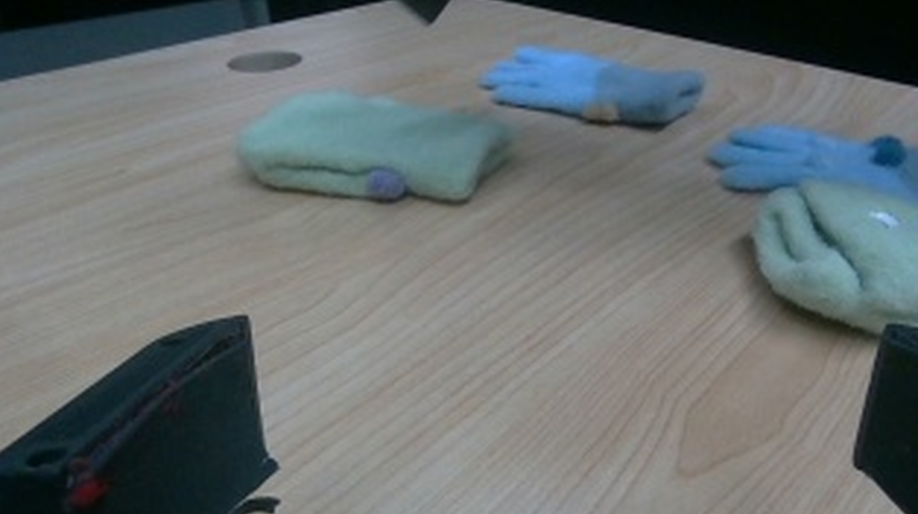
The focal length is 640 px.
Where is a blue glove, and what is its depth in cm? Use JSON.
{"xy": [583, 86], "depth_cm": 36.1}
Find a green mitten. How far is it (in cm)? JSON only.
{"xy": [346, 144], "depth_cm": 27.1}
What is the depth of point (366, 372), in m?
0.188
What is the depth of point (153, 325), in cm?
20.4
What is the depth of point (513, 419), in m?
0.174
